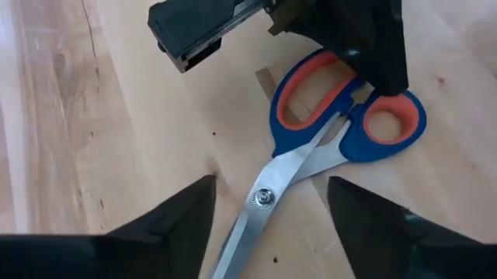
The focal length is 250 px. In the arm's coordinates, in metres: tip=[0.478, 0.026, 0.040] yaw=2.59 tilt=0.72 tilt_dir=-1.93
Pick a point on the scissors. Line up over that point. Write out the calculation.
Scissors: at (298, 160)
Spot straight below the gripper: (274, 192)
Error right in the image ≈ 0.015 m
Error up in the image ≈ 0.017 m
Image right, in the arm's axes = (cos(yaw), sin(yaw)) = (cos(2.59), sin(2.59)) = (-0.852, 0.524)
Image up, in the arm's axes = (-sin(yaw), cos(yaw)) = (-0.524, -0.852)
Move = error right × image right + error up × image up = 0.015 × (-0.852, 0.524) + 0.017 × (-0.524, -0.852) = (-0.022, -0.007) m
New position = tip + move = (0.478, 0.026) + (-0.022, -0.007) = (0.456, 0.019) m
Distance to move = √((-0.022)² + (-0.007)²) = 0.023 m
Lined up before the move (within 0.02 m)? 0.023 ≥ 0.02, so no
